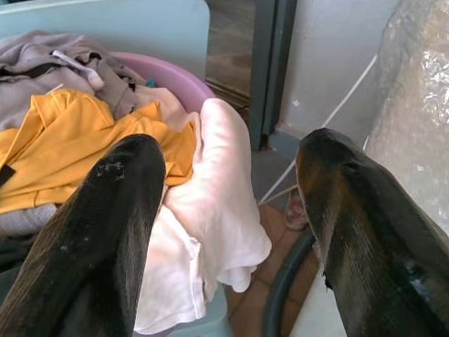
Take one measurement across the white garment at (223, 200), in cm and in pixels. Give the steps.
True size ≈ 20.5 cm
Opposite edges: (184, 321), (247, 130)
Size in pixels = √((247 − 184)² + (321 − 130)²) = 201 px
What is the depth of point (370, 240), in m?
0.06
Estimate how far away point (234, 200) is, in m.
0.35
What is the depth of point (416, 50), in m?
0.23
